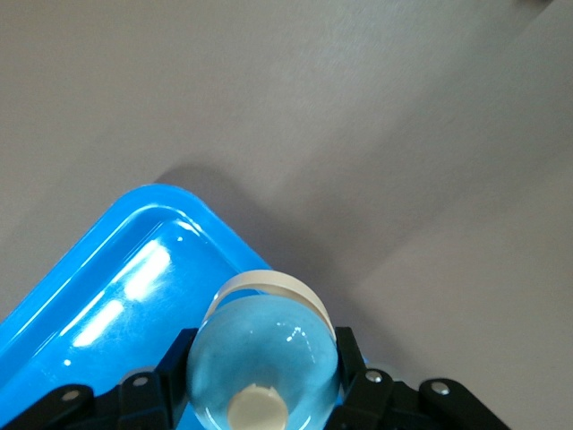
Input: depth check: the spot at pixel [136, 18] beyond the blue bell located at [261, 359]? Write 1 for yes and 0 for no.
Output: 1
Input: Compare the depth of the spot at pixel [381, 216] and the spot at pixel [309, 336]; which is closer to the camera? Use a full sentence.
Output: Between the spot at pixel [381, 216] and the spot at pixel [309, 336], the one that comes first in depth is the spot at pixel [309, 336].
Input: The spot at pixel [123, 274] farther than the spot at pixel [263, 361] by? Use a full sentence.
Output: The extra depth of the spot at pixel [123, 274] over the spot at pixel [263, 361] is 4.6 inches.
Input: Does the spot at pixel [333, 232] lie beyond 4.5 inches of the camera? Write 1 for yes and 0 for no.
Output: 1
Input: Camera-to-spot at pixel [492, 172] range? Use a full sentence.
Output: From where the picture was taken, the spot at pixel [492, 172] is about 9.0 inches away.
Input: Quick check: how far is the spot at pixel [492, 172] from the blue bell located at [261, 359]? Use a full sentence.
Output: From the spot at pixel [492, 172] to the blue bell located at [261, 359] it is 7.8 inches.
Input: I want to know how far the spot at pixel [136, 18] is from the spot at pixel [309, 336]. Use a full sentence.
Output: The spot at pixel [136, 18] and the spot at pixel [309, 336] are 8.4 inches apart.
